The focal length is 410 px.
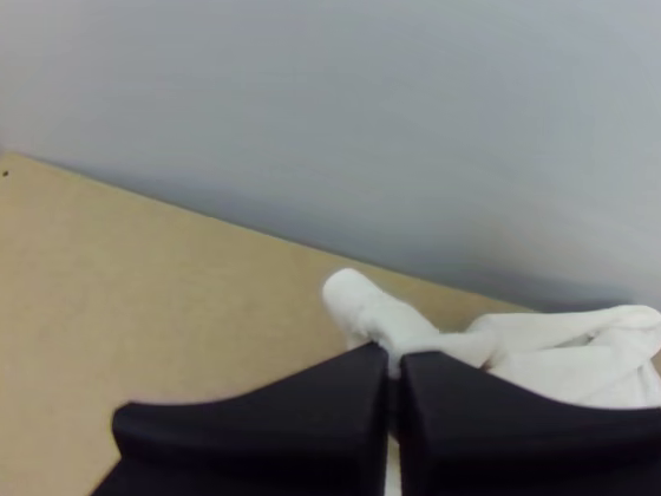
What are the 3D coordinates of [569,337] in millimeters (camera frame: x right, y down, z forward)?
(218, 85, 324)

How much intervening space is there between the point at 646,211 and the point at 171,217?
0.419 m

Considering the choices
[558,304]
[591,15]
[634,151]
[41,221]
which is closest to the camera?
[591,15]

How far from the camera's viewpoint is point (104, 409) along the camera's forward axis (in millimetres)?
232

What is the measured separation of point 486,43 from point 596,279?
0.968 feet

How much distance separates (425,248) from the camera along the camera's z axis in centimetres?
36.1

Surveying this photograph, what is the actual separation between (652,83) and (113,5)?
14.59 inches

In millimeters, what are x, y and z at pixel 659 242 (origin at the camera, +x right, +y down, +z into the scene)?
(327, -4, 312)

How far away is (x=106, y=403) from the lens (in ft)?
0.767

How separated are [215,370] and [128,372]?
64 millimetres

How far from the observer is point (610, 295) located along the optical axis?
15.23 inches

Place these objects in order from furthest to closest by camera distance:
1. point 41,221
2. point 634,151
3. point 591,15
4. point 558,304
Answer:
1. point 558,304
2. point 41,221
3. point 634,151
4. point 591,15

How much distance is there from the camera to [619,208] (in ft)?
0.952

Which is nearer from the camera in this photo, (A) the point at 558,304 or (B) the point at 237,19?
(B) the point at 237,19

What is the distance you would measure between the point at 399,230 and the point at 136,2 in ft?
0.908

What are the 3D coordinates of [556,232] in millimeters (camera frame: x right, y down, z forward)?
(201, -14, 325)

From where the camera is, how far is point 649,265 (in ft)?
1.113

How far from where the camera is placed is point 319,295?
0.320 m

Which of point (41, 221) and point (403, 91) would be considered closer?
point (403, 91)

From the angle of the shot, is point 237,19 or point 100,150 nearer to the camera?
point 237,19

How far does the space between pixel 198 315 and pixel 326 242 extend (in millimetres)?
136

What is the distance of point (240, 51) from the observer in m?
0.237

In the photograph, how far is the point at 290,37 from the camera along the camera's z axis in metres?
0.226
